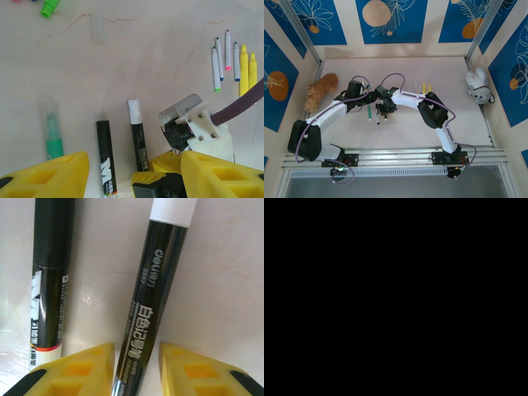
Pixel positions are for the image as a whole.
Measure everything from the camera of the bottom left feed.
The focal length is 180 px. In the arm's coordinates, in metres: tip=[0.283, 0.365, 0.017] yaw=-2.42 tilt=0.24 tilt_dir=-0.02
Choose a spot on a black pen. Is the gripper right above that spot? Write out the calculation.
Black pen: at (144, 315)
Going straight down, the gripper lands at: (137, 351)
Gap right in the picture ≈ 0.006 m
Gap up in the picture ≈ 0.028 m
Picture right, in the arm's axes = (cos(yaw), sin(yaw)) = (cos(-2.42), sin(-2.42)) = (-0.751, -0.661)
Picture up, in the arm's axes = (-sin(yaw), cos(yaw)) = (0.661, -0.751)
Move = gap right * picture right + gap up * picture up = 0.006 * (-0.751, -0.661) + 0.028 * (0.661, -0.751) = (0.014, -0.025) m
Target = tip + move = (0.283, 0.365) + (0.014, -0.025) = (0.297, 0.340) m
Length of the move = sqrt(0.014^2 + (-0.025)^2) = 0.029 m
Lined up (within 0.02 m)? 0.029 >= 0.02, so no
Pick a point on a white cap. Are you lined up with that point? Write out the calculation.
White cap: at (176, 201)
Going straight down, the gripper lands at: (137, 351)
Gap right in the picture ≈ 0.015 m
Gap up in the picture ≈ 0.070 m
Picture right, in the arm's axes = (cos(yaw), sin(yaw)) = (cos(-2.42), sin(-2.42)) = (-0.751, -0.661)
Picture up, in the arm's axes = (-sin(yaw), cos(yaw)) = (0.661, -0.751)
Move = gap right * picture right + gap up * picture up = 0.015 * (-0.751, -0.661) + 0.070 * (0.661, -0.751) = (0.035, -0.062) m
Target = tip + move = (0.283, 0.365) + (0.035, -0.062) = (0.318, 0.303) m
Length of the move = sqrt(0.035^2 + (-0.062)^2) = 0.071 m
Lined up (within 0.02 m)? 0.071 >= 0.02, so no
